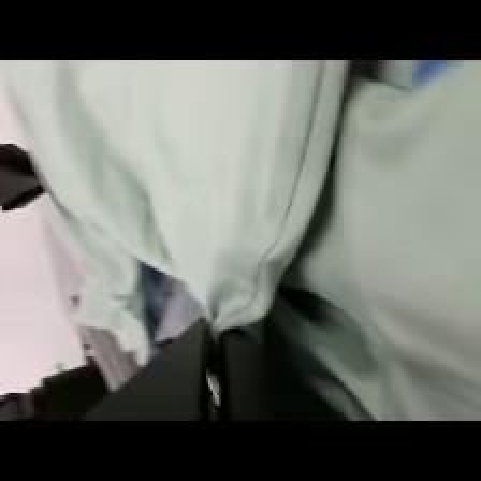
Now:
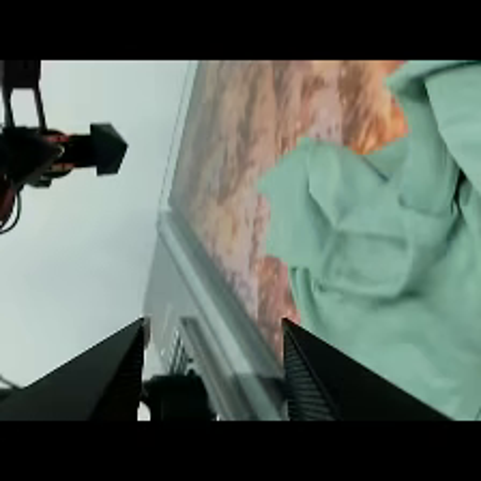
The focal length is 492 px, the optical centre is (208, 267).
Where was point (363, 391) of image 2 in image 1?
on the gripper
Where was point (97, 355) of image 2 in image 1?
on the gripper
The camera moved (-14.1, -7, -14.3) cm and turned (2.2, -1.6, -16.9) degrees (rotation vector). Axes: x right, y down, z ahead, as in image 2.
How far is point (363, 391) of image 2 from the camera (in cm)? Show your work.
Match in image 1: it moves with the camera, so can't triangulate
Depth ≈ 14.4 cm
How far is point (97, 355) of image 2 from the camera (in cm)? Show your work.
Match in image 1: it moves with the camera, so can't triangulate
Depth ≈ 16.7 cm
